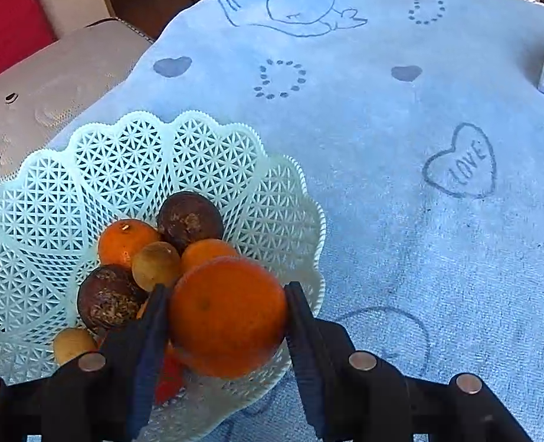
In this picture, how far from the camera is the heaped basket seen at 42,224?
0.22 m.
Measure the straight-line distance from the orange seen at 228,316 to the heaped basket seen at 42,224.
0.19 m.
between the point at 292,331 and the point at 385,200 which is further from camera
The point at 385,200.
